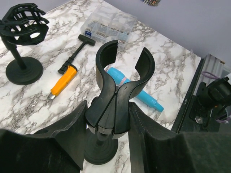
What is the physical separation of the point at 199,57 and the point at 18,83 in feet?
2.550

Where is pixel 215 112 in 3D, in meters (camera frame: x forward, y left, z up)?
(0.545, -0.385, -0.094)

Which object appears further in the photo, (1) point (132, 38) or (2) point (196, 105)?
(1) point (132, 38)

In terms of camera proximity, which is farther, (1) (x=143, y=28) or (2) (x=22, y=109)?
(1) (x=143, y=28)

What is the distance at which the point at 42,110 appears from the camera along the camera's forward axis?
424 mm

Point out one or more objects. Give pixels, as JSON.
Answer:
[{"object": "clear parts box", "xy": [108, 25]}]

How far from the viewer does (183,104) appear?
537mm

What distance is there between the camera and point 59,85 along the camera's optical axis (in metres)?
0.455

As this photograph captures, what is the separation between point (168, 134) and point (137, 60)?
1.817 feet

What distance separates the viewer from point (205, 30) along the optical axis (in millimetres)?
645

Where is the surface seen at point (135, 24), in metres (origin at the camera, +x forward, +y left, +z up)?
(0.729, -0.097, 0.334)

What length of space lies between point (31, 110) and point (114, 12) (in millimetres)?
620

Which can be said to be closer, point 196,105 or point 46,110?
point 46,110

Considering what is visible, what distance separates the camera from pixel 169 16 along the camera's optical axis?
2.252 feet

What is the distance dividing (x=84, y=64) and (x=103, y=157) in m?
0.331

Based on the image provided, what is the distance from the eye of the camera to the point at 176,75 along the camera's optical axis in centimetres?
60.5

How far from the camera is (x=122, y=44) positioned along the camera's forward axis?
23.35 inches

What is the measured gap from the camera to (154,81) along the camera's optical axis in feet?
1.854
